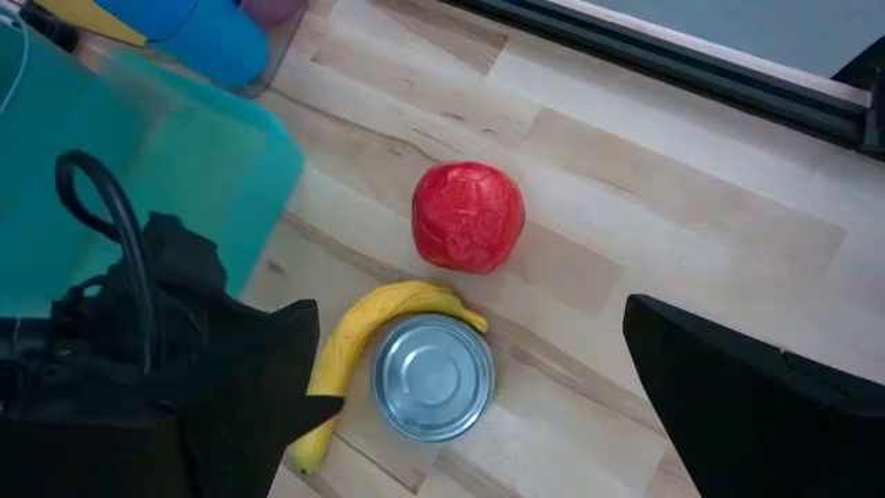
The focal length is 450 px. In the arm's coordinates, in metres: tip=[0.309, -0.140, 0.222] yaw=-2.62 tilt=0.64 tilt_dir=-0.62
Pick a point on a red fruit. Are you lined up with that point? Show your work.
Red fruit: at (468, 209)
Spot straight below the gripper: (545, 340)
Gap right in the image ≈ -0.038 m
Gap up in the image ≈ 0.078 m
Image right, in the arm's axes = (cos(yaw), sin(yaw)) = (cos(-2.62), sin(-2.62)) = (-0.867, -0.498)
Image up, in the arm's axes = (-sin(yaw), cos(yaw)) = (0.498, -0.867)
Move = gap right · image right + gap up · image up = -0.038 · (-0.867, -0.498) + 0.078 · (0.498, -0.867) = (0.072, -0.049) m
Goal = tip + move = (0.309, -0.140) + (0.072, -0.049) = (0.381, -0.189) m
Length of the move = √(0.072² + (-0.049)²) = 0.087 m
Lined up (within 0.02 m)? 0.087 ≥ 0.02, so no
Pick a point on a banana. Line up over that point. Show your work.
Banana: at (416, 296)
Spot straight below the gripper: (545, 340)
Gap right in the image ≈ -0.087 m
Gap up in the image ≈ 0.030 m
Image right, in the arm's axes = (cos(yaw), sin(yaw)) = (cos(-2.62), sin(-2.62)) = (-0.867, -0.498)
Image up, in the arm's axes = (-sin(yaw), cos(yaw)) = (0.498, -0.867)
Move = gap right · image right + gap up · image up = -0.087 · (-0.867, -0.498) + 0.030 · (0.498, -0.867) = (0.090, 0.017) m
Goal = tip + move = (0.309, -0.140) + (0.090, 0.017) = (0.399, -0.123) m
Length of the move = √(0.090² + 0.017²) = 0.092 m
Already lined up (within 0.02 m)? 0.092 ≥ 0.02, so no
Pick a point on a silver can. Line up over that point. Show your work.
Silver can: at (434, 368)
Spot straight below the gripper: (545, 340)
Gap right in the image ≈ -0.073 m
Gap up in the image ≈ -0.019 m
Image right, in the arm's axes = (cos(yaw), sin(yaw)) = (cos(-2.62), sin(-2.62)) = (-0.867, -0.498)
Image up, in the arm's axes = (-sin(yaw), cos(yaw)) = (0.498, -0.867)
Move = gap right · image right + gap up · image up = -0.073 · (-0.867, -0.498) + (-0.019) · (0.498, -0.867) = (0.054, 0.053) m
Goal = tip + move = (0.309, -0.140) + (0.054, 0.053) = (0.363, -0.087) m
Length of the move = √(0.054² + 0.053²) = 0.076 m
Already lined up (within 0.02 m)? 0.076 ≥ 0.02, so no
